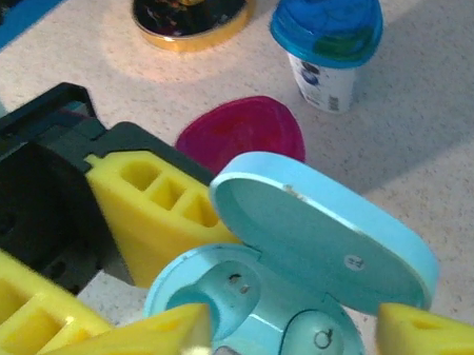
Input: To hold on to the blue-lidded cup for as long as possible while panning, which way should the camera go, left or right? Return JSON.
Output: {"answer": "right"}
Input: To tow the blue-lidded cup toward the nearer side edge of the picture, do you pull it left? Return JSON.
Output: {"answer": "no"}
